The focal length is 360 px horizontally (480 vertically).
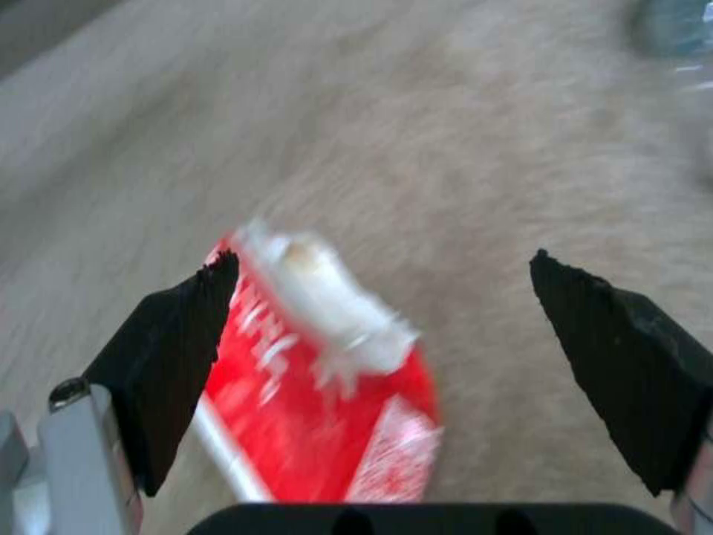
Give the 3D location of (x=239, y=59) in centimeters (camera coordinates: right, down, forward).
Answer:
(-10.3, -13.5, 31.2)

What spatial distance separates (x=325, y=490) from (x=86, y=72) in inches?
15.04

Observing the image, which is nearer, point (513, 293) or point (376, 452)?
point (376, 452)

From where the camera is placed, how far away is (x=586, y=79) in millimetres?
237

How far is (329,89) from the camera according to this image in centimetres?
27.7

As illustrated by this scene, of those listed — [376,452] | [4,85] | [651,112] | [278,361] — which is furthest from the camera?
[4,85]

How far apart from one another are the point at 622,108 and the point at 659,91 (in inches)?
0.92

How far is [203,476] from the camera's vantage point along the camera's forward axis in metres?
0.182

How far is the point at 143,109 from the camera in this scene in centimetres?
30.8

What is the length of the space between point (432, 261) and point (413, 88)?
0.363 ft

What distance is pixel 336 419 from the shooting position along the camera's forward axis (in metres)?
0.162

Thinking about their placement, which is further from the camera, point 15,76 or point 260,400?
point 15,76

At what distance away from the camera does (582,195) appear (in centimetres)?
20.4

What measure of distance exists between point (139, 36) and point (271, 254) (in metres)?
0.288

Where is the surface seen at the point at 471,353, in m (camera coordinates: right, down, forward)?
(0.057, 0.032, 0.181)

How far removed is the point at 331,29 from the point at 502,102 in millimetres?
153

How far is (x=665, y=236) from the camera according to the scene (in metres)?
0.186

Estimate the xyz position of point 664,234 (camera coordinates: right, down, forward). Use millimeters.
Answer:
(159, -13, 187)

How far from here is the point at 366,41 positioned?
0.292 metres

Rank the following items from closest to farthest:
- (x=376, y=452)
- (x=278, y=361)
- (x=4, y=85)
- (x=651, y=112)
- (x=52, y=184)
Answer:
(x=376, y=452) < (x=278, y=361) < (x=651, y=112) < (x=52, y=184) < (x=4, y=85)

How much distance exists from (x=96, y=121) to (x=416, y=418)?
33.3 cm

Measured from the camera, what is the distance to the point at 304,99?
0.277m

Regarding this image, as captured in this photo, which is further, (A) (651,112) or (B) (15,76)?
(B) (15,76)
